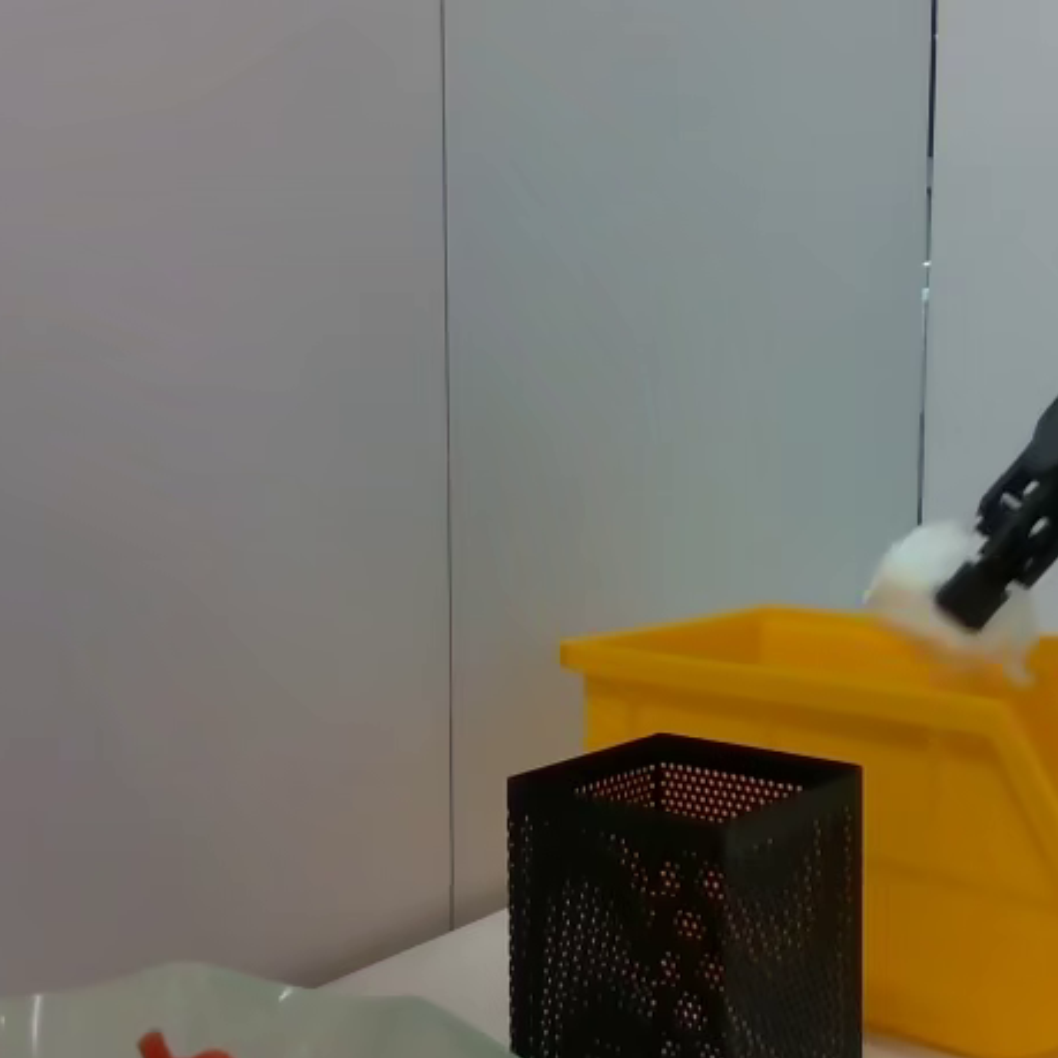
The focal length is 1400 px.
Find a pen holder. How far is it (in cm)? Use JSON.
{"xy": [688, 934], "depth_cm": 34.8}
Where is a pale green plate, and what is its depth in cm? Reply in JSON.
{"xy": [307, 1047], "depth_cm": 36.5}
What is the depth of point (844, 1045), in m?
0.390
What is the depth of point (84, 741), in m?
0.451
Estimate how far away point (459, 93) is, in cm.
56.1
